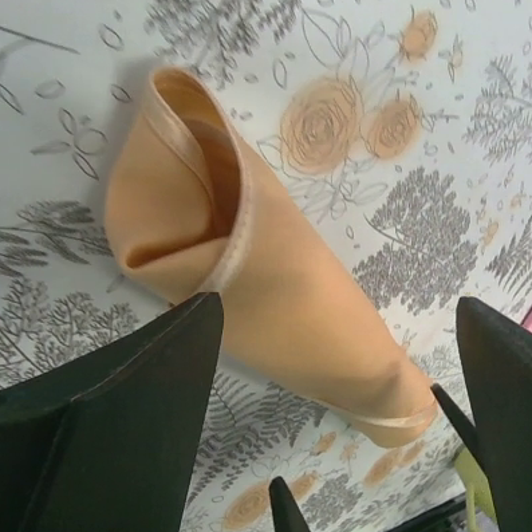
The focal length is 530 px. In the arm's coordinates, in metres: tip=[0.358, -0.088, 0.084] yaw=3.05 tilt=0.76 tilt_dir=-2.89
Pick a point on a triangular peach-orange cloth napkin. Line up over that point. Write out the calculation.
Triangular peach-orange cloth napkin: at (201, 219)
Spot straight below the gripper: (272, 255)
Gap right in the image: about -0.016 m
Gap up in the image: about 0.015 m
Image right, in the arm's axes = (cos(yaw), sin(yaw)) = (cos(3.05), sin(3.05)) = (-0.996, 0.091)
Image up, in the arm's axes = (-sin(yaw), cos(yaw)) = (-0.091, -0.996)
Move = gap right * image right + gap up * image up = -0.016 * (-0.996, 0.091) + 0.015 * (-0.091, -0.996) = (0.015, -0.016) m
New position = tip + move = (0.358, -0.088) + (0.015, -0.016) = (0.373, -0.104) m
Distance to move = sqrt(0.015^2 + (-0.016)^2) = 0.022 m
Lined up already (within 0.02 m)? 0.022 >= 0.02, so no
